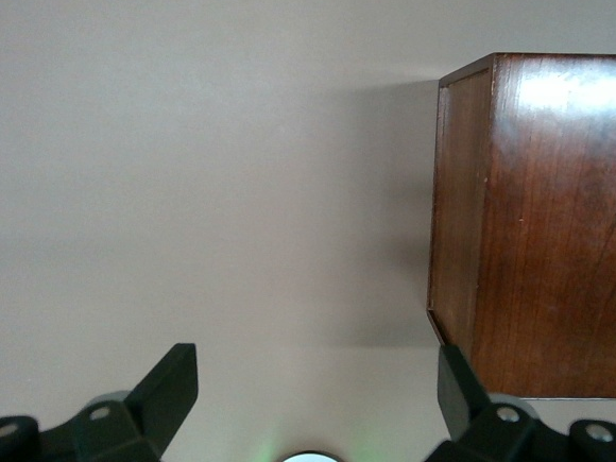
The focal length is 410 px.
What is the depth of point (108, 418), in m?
0.102
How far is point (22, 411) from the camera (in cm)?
66.4
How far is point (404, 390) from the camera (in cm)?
66.2
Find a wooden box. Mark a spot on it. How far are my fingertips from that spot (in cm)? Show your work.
Where the fingertips would meet: pixel (317, 367), depth ≈ 16.4 cm
Wooden box: pixel (555, 257), depth ≈ 39.8 cm
Ahead = object depth − fingertip depth = 39.8 − 16.4 = 23.4 cm
Right of the fingertips ≈ 21.7 cm
Down from the fingertips ≈ -1.8 cm
Total distance = √(ahead² + right² + down²) = √(23.4² + 21.7² + (-1.8)²) = 32.0 cm
